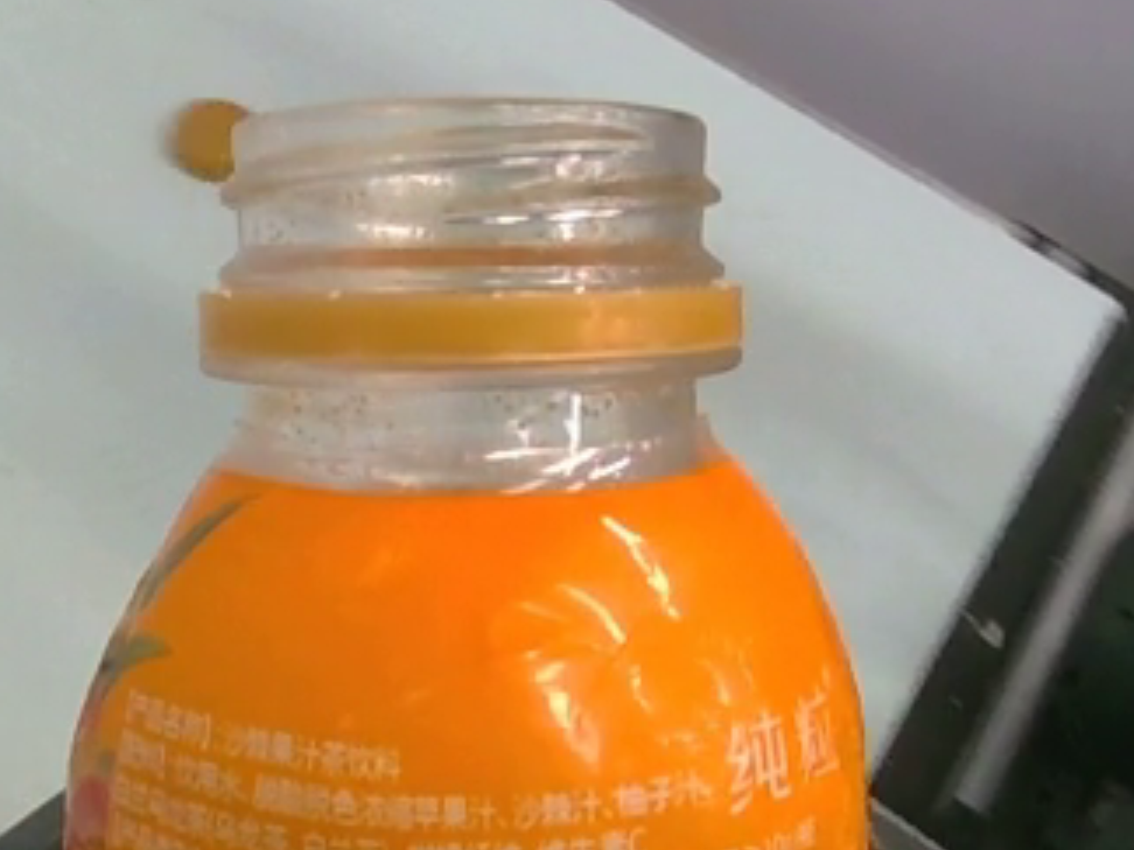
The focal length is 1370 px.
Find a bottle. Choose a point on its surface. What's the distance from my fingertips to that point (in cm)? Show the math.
Where the fingertips would meet: pixel (467, 789), depth ≈ 14.9 cm
Bottle: pixel (467, 827), depth ≈ 8.4 cm
Ahead = object depth − fingertip depth = 8.4 − 14.9 = -6.5 cm
Right of the fingertips ≈ 0.1 cm
Down from the fingertips ≈ -0.5 cm
Distance = √(ahead² + right² + down²) = √((-6.5)² + 0.1² + (-0.5)²) = 6.5 cm
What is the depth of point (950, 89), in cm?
71.6
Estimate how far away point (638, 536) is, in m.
0.092
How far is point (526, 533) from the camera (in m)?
0.090
